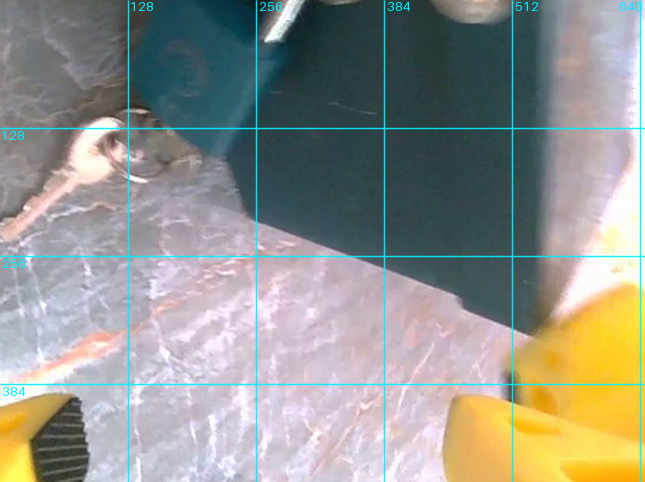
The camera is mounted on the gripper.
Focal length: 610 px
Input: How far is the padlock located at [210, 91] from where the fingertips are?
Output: 6cm
